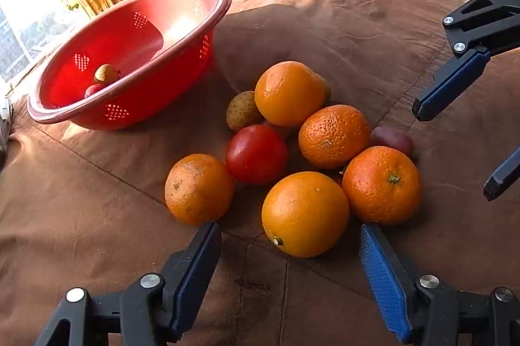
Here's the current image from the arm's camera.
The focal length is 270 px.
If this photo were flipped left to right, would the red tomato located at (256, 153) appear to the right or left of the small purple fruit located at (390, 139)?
Right.

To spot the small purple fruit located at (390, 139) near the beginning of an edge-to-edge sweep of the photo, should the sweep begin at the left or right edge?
Right.

